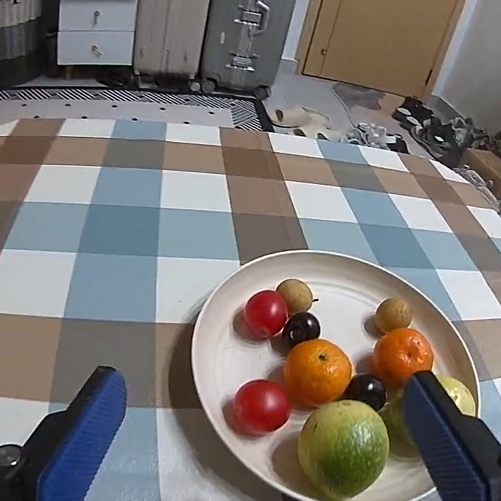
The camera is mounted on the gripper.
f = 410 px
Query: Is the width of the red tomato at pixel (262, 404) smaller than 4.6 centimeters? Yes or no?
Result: yes
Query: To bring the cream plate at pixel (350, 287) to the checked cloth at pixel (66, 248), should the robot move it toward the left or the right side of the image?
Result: left
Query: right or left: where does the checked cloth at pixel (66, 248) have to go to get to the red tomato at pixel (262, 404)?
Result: right
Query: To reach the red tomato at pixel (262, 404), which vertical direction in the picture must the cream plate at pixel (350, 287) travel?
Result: down
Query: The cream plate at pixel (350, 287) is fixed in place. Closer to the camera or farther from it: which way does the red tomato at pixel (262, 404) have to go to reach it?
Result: farther
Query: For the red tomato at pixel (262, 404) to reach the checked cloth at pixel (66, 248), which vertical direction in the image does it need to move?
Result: up
